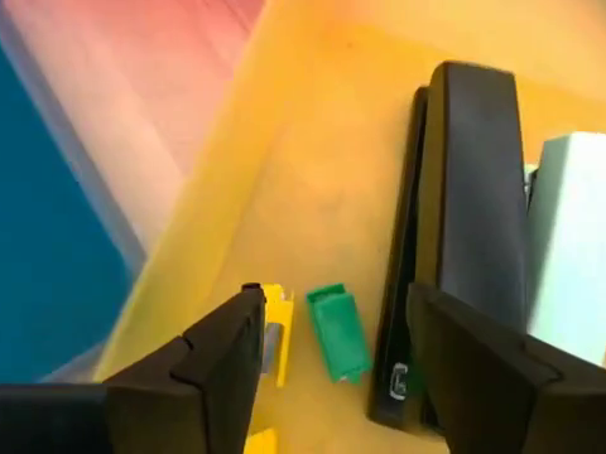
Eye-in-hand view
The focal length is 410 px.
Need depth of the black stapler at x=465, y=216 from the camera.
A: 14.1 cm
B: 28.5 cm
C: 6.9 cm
A
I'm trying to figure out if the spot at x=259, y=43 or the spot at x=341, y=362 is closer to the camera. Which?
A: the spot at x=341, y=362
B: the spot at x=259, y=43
A
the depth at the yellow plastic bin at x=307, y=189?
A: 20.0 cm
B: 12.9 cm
A
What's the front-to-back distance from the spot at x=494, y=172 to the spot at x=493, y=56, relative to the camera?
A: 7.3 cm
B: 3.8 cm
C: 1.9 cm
A
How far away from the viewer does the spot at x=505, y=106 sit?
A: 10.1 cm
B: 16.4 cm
B
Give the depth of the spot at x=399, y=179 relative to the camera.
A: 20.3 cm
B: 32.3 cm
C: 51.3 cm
A
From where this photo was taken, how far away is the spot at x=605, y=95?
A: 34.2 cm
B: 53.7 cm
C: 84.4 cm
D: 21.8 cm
D
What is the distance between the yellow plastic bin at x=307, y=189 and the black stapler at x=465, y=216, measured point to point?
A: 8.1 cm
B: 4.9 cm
A
